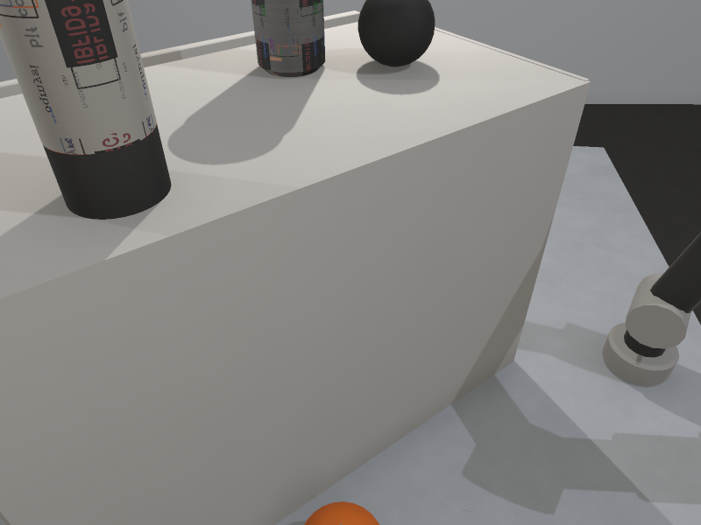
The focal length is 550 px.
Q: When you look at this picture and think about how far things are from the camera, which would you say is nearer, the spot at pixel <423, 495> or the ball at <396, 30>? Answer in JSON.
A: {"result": "ball at <396, 30>"}
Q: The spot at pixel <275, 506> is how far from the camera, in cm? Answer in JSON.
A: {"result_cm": 51.0}
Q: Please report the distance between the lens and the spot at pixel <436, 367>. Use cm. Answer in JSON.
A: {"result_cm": 56.5}
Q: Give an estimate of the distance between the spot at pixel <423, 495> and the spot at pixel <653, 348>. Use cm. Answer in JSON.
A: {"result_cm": 32.1}
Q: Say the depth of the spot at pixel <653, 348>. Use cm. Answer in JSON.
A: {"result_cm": 63.7}
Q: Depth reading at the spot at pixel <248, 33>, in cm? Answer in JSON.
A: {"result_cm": 59.7}
